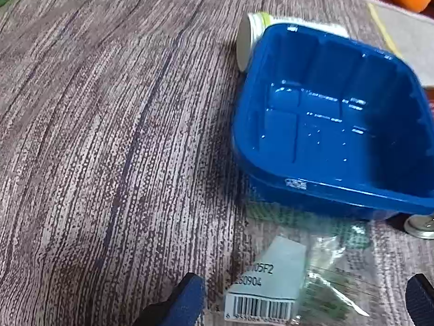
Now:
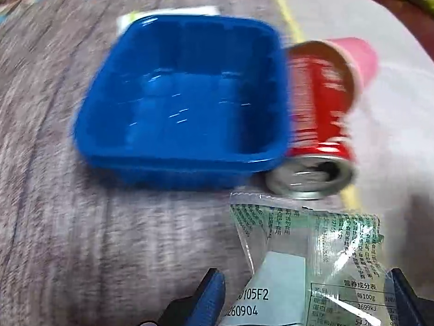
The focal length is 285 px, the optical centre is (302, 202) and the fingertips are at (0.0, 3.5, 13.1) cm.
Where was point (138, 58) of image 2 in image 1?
[277, 66]
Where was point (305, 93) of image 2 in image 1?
out of view
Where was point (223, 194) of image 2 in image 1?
[352, 225]
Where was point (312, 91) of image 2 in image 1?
out of view
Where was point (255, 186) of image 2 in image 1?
[388, 223]
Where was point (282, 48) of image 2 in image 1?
[421, 91]
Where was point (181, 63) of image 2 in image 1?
[311, 80]
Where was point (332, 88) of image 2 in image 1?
out of view
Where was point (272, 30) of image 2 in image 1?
[407, 67]
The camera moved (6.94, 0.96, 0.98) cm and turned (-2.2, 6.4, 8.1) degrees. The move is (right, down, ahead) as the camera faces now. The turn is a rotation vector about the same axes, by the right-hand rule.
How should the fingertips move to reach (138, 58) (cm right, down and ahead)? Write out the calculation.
Same point in image 1: (277, 66)
Lens distortion: too large to triangulate
Depth by eye ≈ 17.0 cm
Right of the camera ≈ -12.5 cm
Down from the camera ≈ -10.9 cm
Offset = (right, down, depth) − fingertips = (-12.5, -10.9, 17.0) − (0.0, 3.5, 13.1) = (-12.5, -14.4, 3.9) cm
Would closing now pinch that exact spot? no
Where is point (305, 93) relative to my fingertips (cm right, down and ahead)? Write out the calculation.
Same point in image 1: out of view, so can't triangulate
Depth by eye ≈ 17.2 cm
Right of the camera ≈ 0.2 cm
Down from the camera ≈ -6.9 cm
Offset = (right, down, depth) − fingertips = (0.2, -6.9, 17.2) − (0.0, 3.5, 13.1) = (0.2, -10.4, 4.1) cm
Would closing now pinch that exact spot? no
